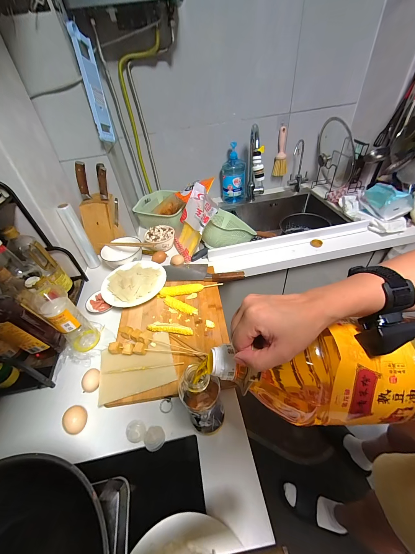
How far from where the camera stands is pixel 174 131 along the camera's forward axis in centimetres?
109.3

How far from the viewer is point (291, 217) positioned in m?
1.146

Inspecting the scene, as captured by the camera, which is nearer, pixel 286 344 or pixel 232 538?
pixel 286 344

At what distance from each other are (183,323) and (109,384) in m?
0.232

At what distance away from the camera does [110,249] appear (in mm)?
870

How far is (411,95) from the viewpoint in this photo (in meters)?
0.805

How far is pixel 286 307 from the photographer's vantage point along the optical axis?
24.0cm

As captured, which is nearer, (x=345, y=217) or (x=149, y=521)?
(x=149, y=521)

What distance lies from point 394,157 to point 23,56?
134.2 centimetres

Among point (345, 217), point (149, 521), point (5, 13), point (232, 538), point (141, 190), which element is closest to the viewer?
point (232, 538)

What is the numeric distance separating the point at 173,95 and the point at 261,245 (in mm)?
732

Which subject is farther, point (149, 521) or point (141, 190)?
point (141, 190)

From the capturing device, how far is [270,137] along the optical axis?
3.503ft

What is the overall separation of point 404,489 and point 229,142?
134.3 centimetres

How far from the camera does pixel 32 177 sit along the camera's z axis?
624 mm

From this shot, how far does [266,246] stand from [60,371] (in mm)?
759

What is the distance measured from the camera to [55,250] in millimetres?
722

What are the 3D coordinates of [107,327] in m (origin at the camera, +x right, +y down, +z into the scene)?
(-0.300, 0.150, 0.670)

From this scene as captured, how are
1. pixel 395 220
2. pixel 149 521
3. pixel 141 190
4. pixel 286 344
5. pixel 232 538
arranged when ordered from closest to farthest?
pixel 286 344 < pixel 232 538 < pixel 149 521 < pixel 395 220 < pixel 141 190

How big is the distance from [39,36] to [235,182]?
78.5 cm

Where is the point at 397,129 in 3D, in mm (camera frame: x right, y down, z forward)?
(737, -571, 869)

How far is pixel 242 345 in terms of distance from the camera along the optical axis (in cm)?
24.5

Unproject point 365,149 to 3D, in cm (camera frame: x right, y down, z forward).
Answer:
(67.9, -54.6, 96.4)
